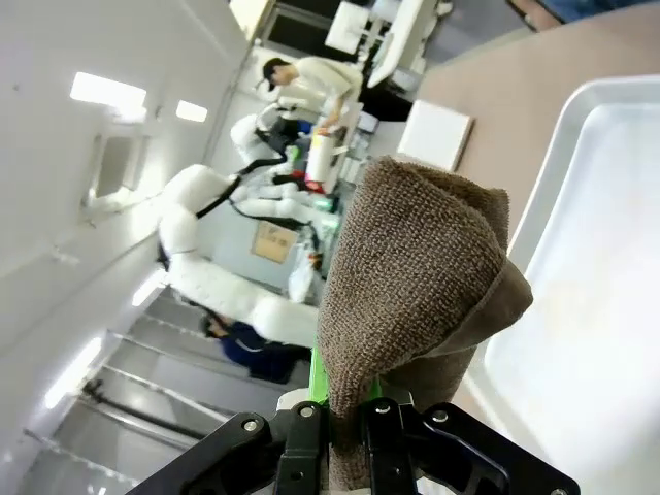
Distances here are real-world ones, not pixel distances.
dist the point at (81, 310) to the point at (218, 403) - 65 in
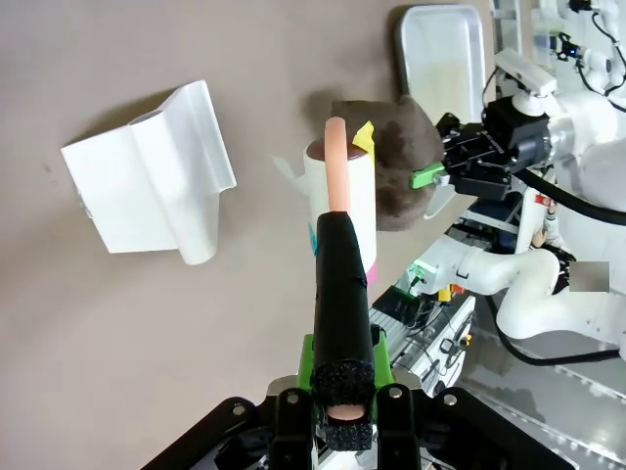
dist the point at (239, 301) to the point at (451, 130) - 13 in
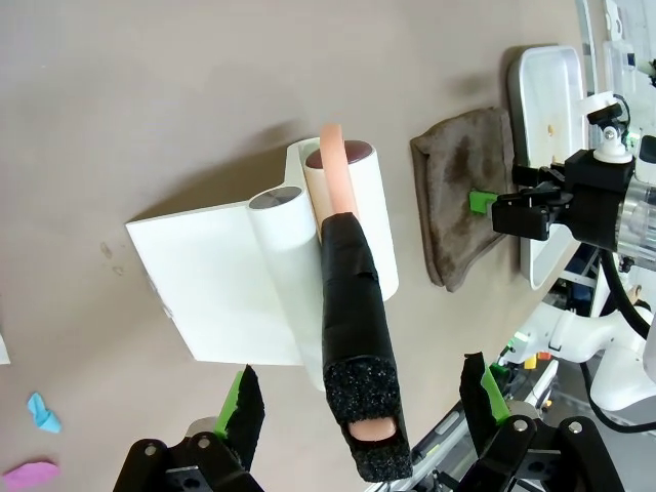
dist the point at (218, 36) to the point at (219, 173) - 3 in
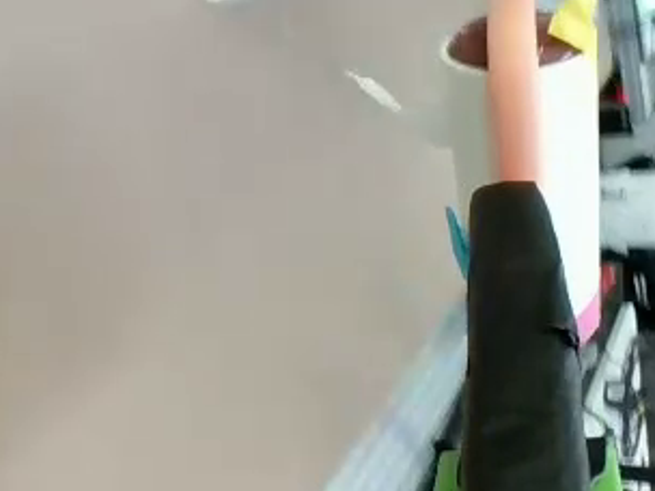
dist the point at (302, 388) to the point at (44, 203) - 9 in
